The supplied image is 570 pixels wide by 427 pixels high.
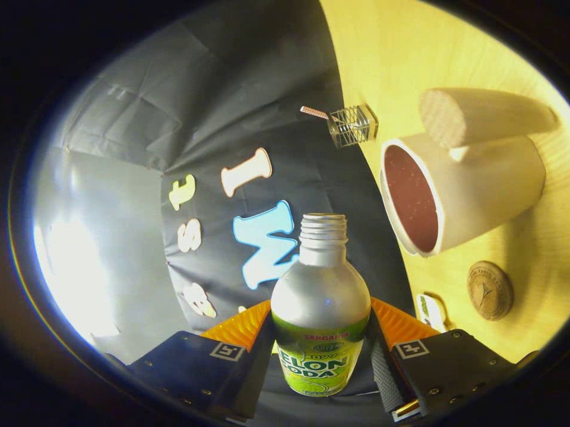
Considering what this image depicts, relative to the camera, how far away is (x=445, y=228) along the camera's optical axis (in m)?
0.06

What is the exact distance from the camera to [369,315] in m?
0.10

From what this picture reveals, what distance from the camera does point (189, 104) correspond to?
2.452ft

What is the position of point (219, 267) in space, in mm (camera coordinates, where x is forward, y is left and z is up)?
(874, 326, -292)

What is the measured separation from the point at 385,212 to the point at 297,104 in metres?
0.67

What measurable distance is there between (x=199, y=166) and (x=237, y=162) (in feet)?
1.08

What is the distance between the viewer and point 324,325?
85 millimetres

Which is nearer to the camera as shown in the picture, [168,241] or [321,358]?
[321,358]

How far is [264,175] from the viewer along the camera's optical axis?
0.83 m

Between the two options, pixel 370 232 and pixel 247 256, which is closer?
pixel 370 232

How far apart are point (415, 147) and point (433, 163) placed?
11 mm

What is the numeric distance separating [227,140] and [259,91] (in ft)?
1.20

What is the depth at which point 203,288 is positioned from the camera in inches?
36.42

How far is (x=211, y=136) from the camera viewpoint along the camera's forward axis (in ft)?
3.14

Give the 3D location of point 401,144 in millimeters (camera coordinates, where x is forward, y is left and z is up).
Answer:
(67, -48, 35)

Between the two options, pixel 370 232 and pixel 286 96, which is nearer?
pixel 370 232

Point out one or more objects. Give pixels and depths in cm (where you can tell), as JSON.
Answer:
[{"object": "cup", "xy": [464, 189], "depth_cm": 4.9}, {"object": "bottle", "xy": [320, 314], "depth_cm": 8.7}, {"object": "coaster", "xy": [489, 290]}, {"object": "worktop", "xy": [553, 249]}]

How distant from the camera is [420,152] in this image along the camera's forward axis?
58 mm
